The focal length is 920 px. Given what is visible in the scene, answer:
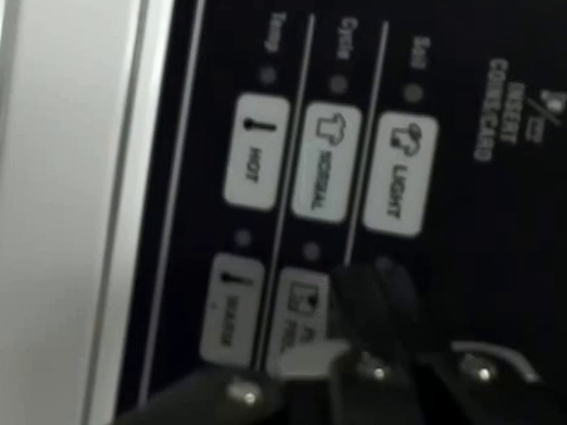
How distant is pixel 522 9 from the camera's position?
0.17 metres

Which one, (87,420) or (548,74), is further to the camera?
(87,420)

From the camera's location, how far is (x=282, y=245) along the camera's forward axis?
0.605 feet

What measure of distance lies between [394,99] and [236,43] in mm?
34

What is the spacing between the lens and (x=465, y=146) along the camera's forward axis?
172 millimetres

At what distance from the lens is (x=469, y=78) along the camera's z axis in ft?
0.56

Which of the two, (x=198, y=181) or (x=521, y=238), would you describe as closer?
(x=521, y=238)

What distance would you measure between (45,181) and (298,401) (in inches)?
3.99

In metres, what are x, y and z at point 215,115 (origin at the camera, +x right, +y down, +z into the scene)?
(-0.014, -0.020, 0.189)

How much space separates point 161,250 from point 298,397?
7.3cm

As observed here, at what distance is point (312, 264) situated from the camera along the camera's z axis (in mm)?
182

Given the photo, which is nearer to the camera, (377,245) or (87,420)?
(377,245)

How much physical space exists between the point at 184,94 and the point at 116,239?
35 mm

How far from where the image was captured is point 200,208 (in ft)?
0.62

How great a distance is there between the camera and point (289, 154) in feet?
0.60

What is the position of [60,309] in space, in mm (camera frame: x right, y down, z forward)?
(-50, 22, 205)

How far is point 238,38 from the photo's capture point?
18.7 centimetres

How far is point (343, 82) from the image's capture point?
0.18 metres

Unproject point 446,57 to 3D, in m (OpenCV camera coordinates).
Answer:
(0.030, -0.028, 0.173)

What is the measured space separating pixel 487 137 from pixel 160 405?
85mm
